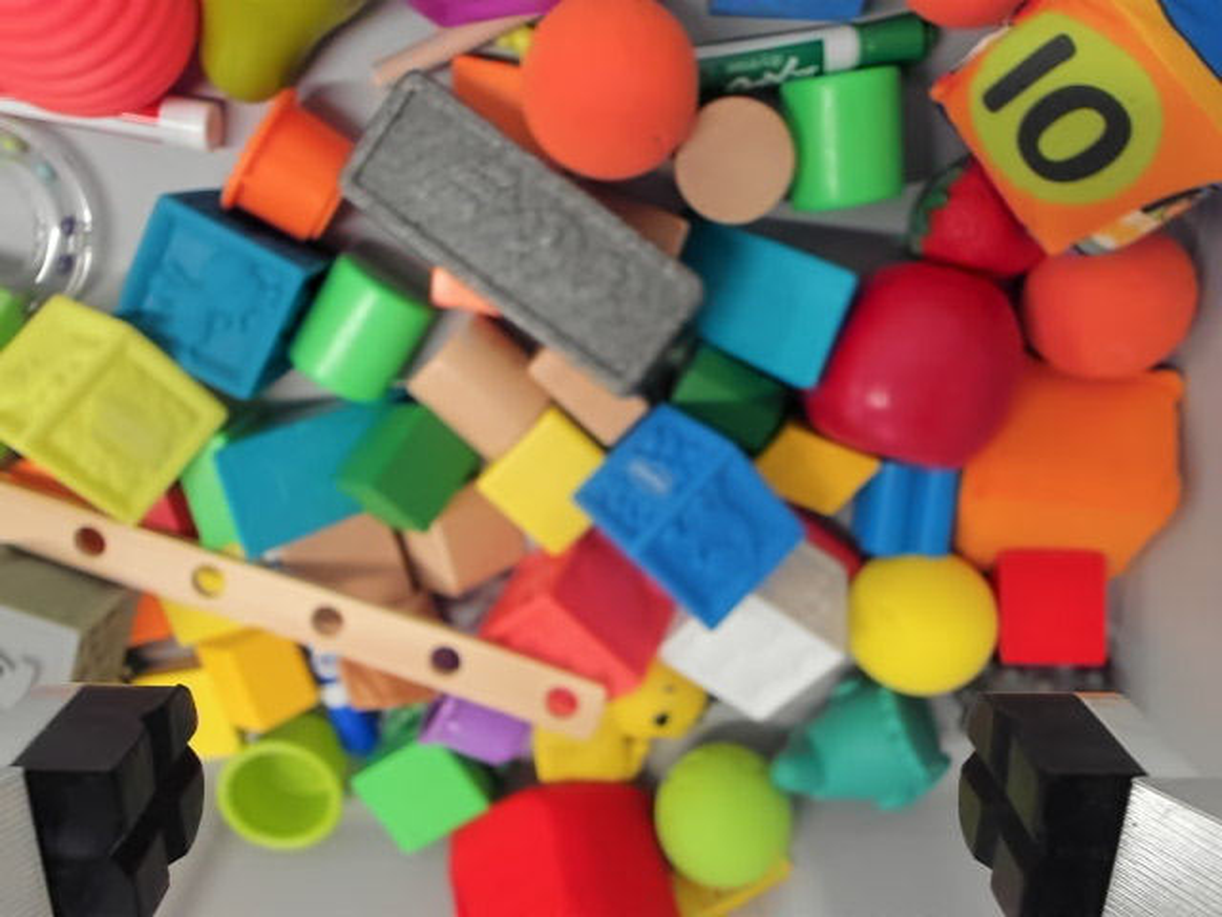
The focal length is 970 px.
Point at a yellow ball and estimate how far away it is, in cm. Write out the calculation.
Location: (923, 623)
Opposite edges: (848, 625), (997, 625)
Span in pixels = 997 - 848 = 149 px
True span ≈ 6.1 cm
Distance = focal length × true span / span in pixels = 970 × 6.1 / 149 = 39.7 cm
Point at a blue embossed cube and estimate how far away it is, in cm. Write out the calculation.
Location: (690, 507)
Opposite edges: (621, 440), (762, 582)
Span in pixels = √((762 - 621)² + (582 - 440)²) = 200 px
True span ≈ 7.8 cm
Distance = focal length × true span / span in pixels = 970 × 7.8 / 200 = 37.8 cm
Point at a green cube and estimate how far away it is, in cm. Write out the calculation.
Location: (421, 788)
Opposite edges: (379, 818), (469, 760)
Span in pixels = √((469 - 379)² + (818 - 760)²) = 107 px
True span ≈ 5.2 cm
Distance = focal length × true span / span in pixels = 970 × 5.2 / 107 = 47.1 cm
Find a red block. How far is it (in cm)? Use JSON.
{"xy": [554, 851], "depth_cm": 42.5}
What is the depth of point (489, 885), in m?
0.437
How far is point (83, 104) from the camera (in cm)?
35.4
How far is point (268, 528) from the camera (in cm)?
38.7
